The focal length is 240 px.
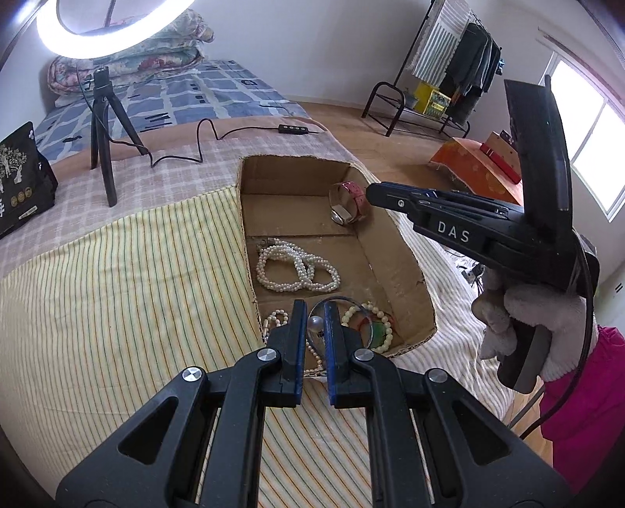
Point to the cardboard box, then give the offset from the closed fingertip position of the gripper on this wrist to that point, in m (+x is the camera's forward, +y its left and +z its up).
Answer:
(406,250), offset (0.128, -0.106, 0.030)

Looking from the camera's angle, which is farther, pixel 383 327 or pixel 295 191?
pixel 295 191

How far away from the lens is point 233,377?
0.064 meters

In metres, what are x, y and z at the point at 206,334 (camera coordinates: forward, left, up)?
(0.197, 0.099, -0.081)

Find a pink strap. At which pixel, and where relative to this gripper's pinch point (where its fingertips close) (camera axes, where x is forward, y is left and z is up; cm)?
[346, 203], offset (19.0, -4.5, 9.3)

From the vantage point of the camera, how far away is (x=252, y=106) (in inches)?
23.12

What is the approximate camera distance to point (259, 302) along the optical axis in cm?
22.9

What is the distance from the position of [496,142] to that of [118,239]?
6.644ft

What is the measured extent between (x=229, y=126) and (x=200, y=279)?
36.6 centimetres

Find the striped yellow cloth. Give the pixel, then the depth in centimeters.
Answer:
(117, 281), 19.3 centimeters

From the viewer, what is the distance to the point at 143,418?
4.1cm

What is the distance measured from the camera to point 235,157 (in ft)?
1.242

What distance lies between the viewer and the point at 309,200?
0.345 metres

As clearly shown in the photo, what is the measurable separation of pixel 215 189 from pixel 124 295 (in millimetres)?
195

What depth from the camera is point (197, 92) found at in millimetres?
601

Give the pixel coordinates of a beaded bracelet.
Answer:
(371, 324)

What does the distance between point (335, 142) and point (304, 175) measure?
22.9 centimetres

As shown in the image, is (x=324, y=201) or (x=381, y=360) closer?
(x=381, y=360)

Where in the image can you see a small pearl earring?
(315, 323)

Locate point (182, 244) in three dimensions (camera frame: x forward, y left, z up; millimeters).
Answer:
(247, 149, 2)

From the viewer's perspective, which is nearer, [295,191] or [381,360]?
[381,360]

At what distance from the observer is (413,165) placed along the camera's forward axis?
140.9 centimetres
